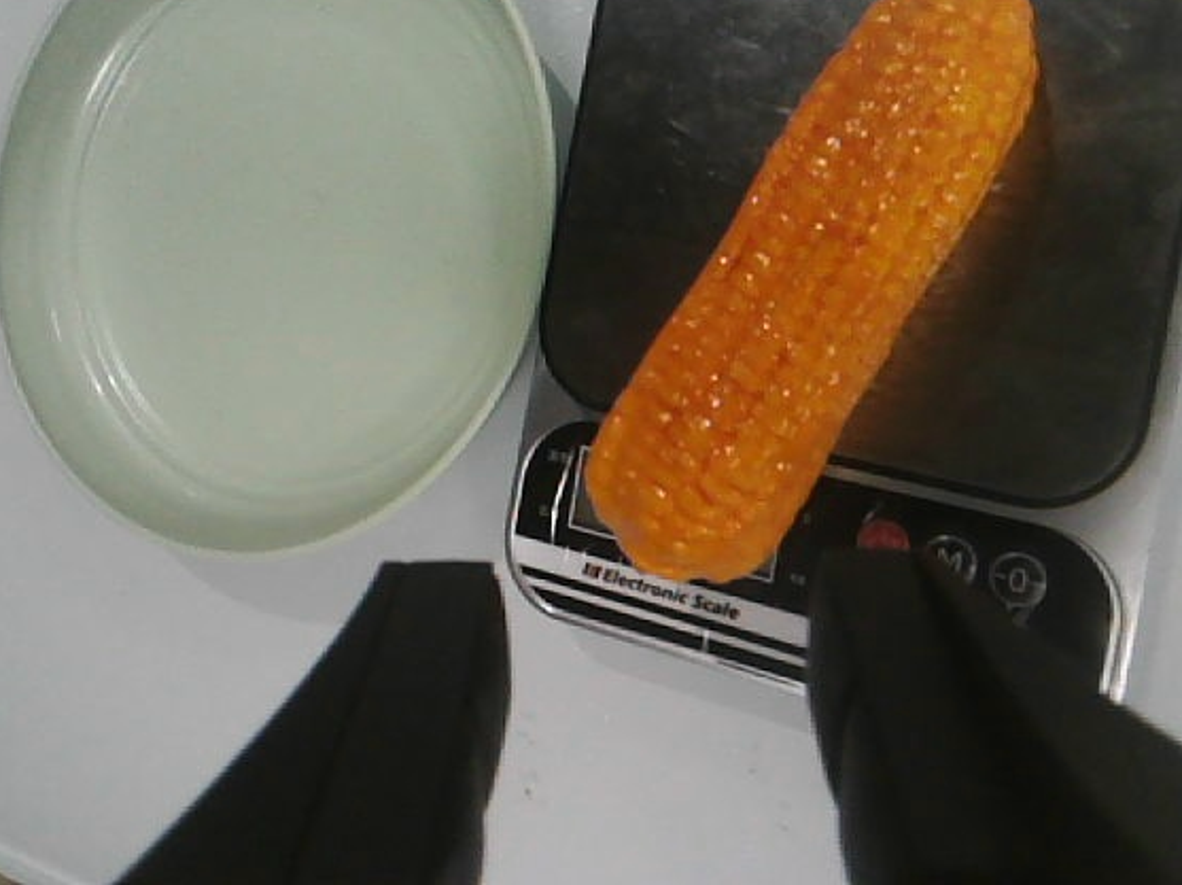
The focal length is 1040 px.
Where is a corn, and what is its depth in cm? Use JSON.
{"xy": [711, 448], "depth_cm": 20.1}
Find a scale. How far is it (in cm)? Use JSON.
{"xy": [989, 455], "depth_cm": 22.1}
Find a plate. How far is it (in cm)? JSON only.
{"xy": [272, 217], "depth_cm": 32.3}
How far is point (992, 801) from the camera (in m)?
0.081
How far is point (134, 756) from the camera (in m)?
0.343
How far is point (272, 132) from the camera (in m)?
0.325
